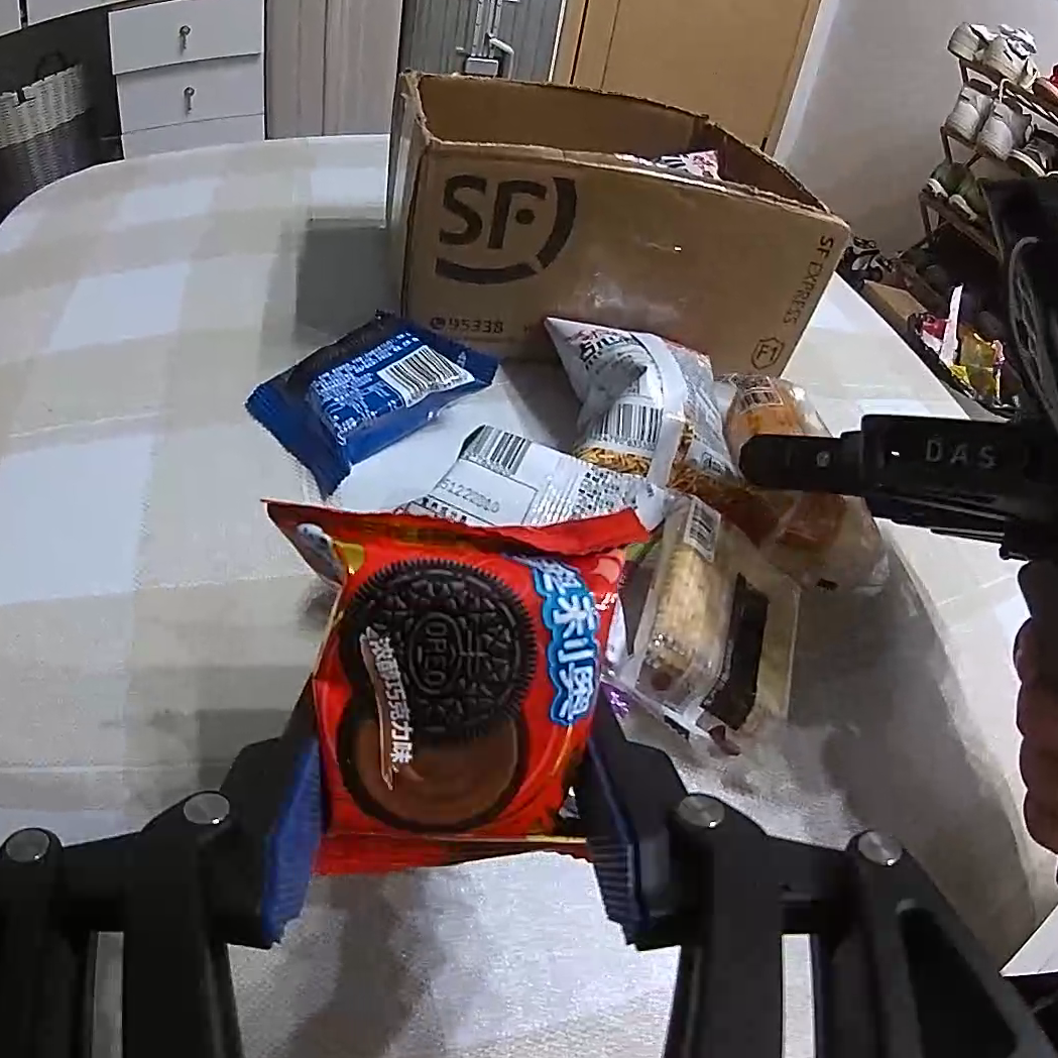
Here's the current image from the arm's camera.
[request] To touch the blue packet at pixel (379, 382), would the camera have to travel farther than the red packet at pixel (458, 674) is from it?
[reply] Yes
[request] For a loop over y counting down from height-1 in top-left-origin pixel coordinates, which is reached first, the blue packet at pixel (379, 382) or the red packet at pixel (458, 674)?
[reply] The red packet
